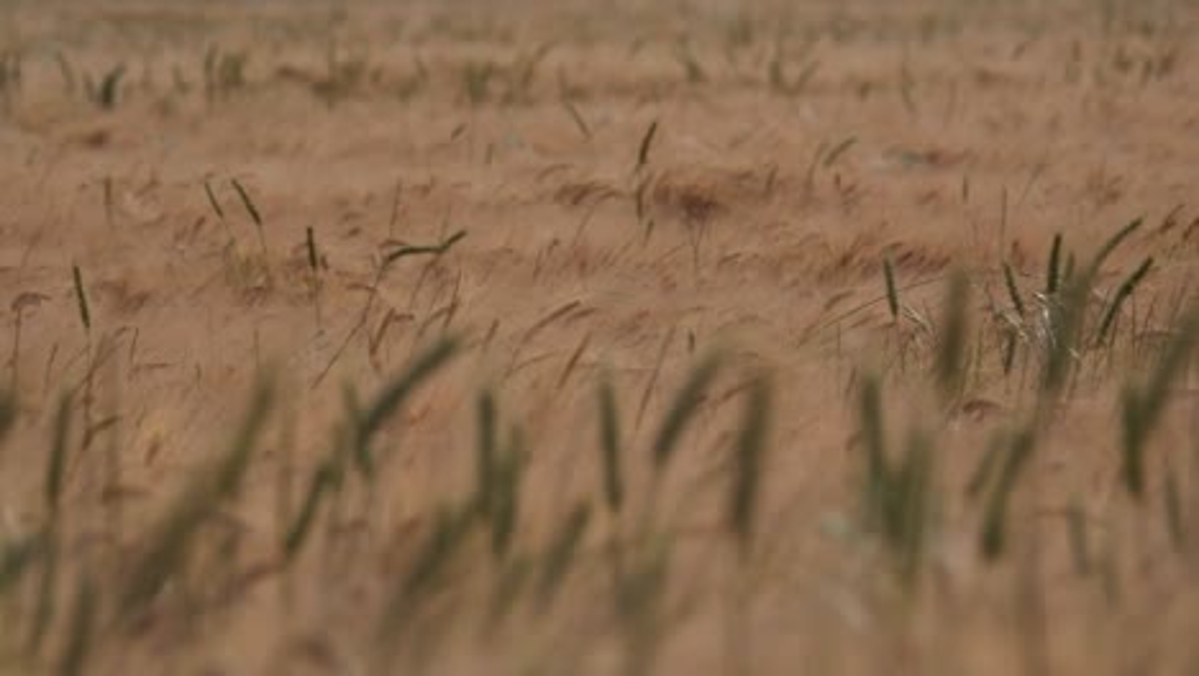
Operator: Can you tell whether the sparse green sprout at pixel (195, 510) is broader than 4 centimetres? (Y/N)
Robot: N.
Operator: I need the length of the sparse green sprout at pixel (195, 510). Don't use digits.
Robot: Thirteen centimetres.
